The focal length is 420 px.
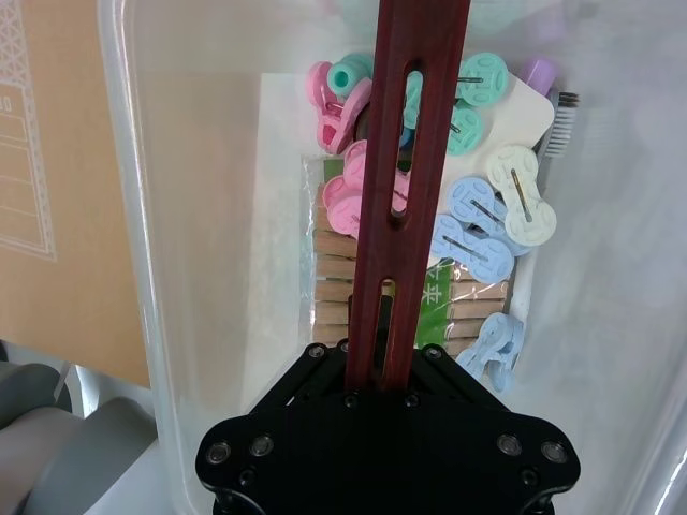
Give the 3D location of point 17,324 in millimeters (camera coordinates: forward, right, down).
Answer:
(476, -369, 75)

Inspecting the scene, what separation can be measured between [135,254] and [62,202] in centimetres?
31.5

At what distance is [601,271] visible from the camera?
248mm

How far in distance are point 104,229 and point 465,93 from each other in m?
0.349

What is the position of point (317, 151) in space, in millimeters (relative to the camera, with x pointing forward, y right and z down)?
(261, -15, -66)

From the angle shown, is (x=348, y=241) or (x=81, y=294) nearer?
(x=348, y=241)

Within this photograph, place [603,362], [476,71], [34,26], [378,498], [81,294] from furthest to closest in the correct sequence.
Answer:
1. [81,294]
2. [34,26]
3. [603,362]
4. [476,71]
5. [378,498]

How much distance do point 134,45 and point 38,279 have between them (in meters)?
0.419

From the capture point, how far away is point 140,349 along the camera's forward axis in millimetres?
443

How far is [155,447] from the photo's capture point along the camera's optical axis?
1.618 ft

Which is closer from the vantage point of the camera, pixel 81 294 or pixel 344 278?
pixel 344 278

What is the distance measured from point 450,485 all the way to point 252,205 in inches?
8.64

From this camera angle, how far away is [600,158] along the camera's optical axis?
0.227 metres

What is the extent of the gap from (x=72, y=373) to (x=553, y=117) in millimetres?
627

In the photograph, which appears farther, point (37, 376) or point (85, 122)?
point (37, 376)

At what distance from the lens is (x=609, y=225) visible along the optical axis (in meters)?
0.237

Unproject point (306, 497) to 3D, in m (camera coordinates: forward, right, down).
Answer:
(0.097, -0.008, 0.055)

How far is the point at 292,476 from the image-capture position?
0.102 meters

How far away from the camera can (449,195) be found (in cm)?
23.1

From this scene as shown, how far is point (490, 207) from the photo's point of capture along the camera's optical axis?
0.225m

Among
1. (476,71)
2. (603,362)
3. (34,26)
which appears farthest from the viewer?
(34,26)

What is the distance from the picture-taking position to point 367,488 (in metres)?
0.099

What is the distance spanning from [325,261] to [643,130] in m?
0.185
